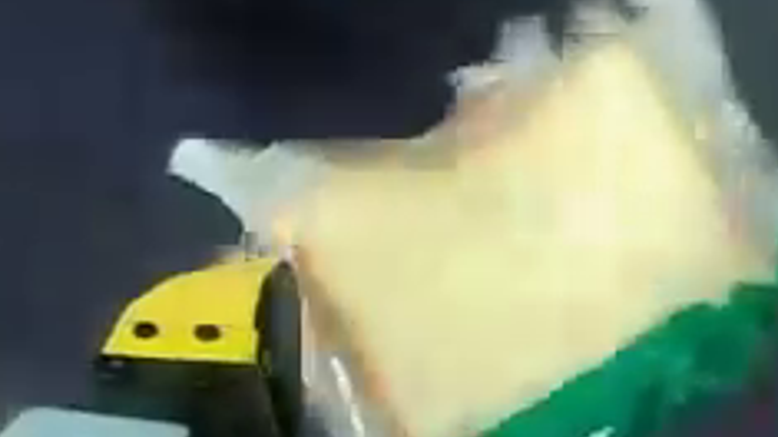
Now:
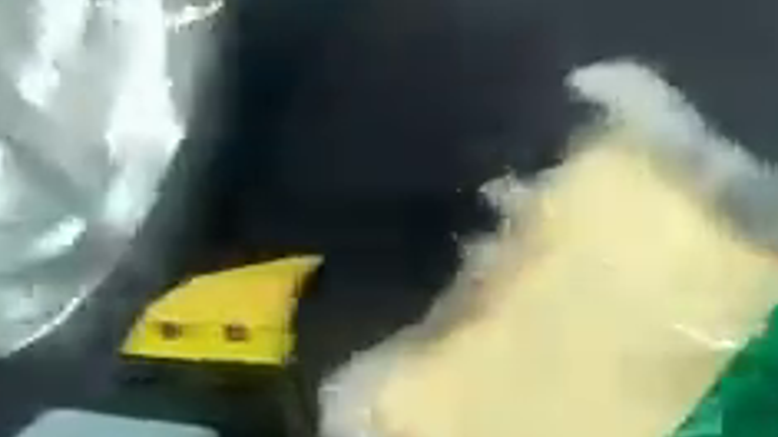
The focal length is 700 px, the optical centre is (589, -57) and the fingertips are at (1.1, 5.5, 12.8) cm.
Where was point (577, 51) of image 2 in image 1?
out of view
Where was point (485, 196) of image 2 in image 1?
[503, 37]
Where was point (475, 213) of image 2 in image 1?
[485, 52]
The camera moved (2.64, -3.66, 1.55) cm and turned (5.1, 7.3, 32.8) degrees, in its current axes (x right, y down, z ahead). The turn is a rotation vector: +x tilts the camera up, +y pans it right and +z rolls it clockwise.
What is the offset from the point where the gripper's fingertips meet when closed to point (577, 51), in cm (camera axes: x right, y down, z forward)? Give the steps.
Same point in image 1: out of view, so can't triangulate
Depth by eye: about 34.9 cm
Right of the camera = (x - centre x) * depth / focal length = (577 - 589) * 34.9 / 700 = -0.6 cm
Down from the camera = (y - centre y) * depth / focal length = (51 - (-57)) * 34.9 / 700 = 5.4 cm
From the fingertips = (right, down, depth) - fingertips = (-0.6, 5.4, 34.9) - (1.1, 5.5, 12.8) = (-1.7, -0.1, 22.1) cm
Would closing now pinch that exact spot? no
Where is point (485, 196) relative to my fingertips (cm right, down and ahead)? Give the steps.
Same point in image 1: (503, 37)
Lens distortion: too large to triangulate
Depth by eye: about 30.1 cm
Right of the camera: about -4.8 cm
Down from the camera: about 11.5 cm
From the fingertips = (right, down, depth) - fingertips = (-4.8, 11.5, 30.1) - (1.1, 5.5, 12.8) = (-5.9, 6.0, 17.3) cm
Would closing now pinch that exact spot? no
